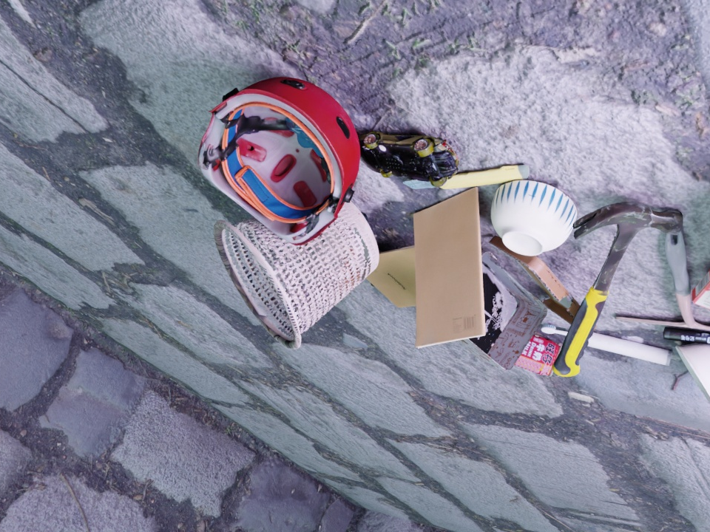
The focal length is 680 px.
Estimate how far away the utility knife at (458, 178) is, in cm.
93.7
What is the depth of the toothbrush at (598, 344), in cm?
115.7
